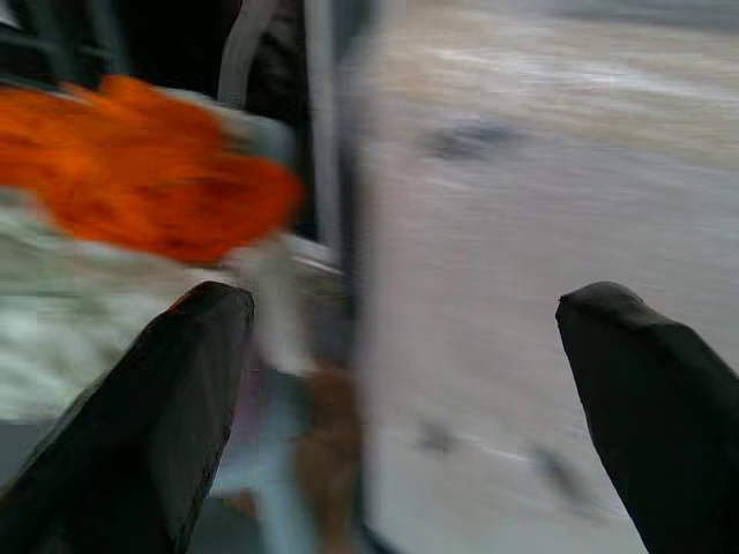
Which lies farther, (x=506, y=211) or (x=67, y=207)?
(x=67, y=207)

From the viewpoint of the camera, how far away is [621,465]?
82 millimetres

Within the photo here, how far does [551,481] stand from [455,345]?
0.399ft

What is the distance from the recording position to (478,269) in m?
0.335

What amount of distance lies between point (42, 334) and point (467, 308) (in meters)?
0.333

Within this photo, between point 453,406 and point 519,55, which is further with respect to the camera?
point 453,406

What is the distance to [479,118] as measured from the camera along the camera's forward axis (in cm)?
29.7

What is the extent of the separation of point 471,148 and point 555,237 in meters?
0.078

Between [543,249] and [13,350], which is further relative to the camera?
[13,350]

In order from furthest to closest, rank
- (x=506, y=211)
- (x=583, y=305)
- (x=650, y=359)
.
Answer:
(x=506, y=211), (x=583, y=305), (x=650, y=359)

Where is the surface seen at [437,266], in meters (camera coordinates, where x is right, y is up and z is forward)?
(0.047, 0.002, 0.355)

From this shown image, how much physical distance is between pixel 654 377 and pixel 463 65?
26.5cm

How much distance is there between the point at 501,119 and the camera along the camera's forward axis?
290 mm

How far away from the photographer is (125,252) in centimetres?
43.5

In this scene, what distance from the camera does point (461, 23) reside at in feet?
0.959

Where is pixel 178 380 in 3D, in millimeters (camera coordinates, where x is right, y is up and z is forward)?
(-27, -15, 64)

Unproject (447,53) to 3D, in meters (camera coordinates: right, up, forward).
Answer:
(0.046, 0.136, 0.297)

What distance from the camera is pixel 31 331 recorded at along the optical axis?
370mm

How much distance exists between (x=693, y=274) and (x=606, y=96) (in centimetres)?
11.0

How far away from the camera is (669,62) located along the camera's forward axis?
0.240 metres

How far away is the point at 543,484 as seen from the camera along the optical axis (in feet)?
1.165

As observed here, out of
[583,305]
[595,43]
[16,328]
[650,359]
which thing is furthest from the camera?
[16,328]

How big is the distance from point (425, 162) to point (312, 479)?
2.604 ft
